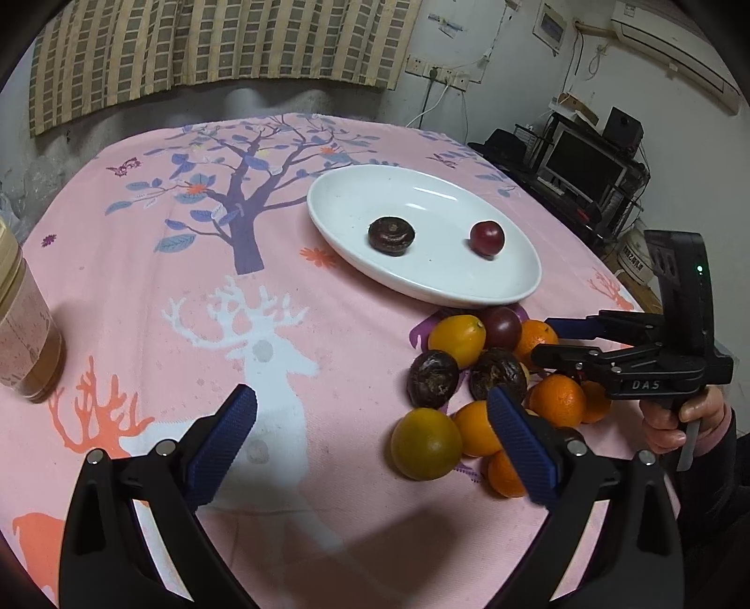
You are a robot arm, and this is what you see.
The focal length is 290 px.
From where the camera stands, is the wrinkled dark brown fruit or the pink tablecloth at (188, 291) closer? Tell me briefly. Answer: Should be the pink tablecloth.
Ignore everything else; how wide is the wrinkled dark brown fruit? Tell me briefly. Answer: 42 mm or so.
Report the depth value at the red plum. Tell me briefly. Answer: 286 mm or so.
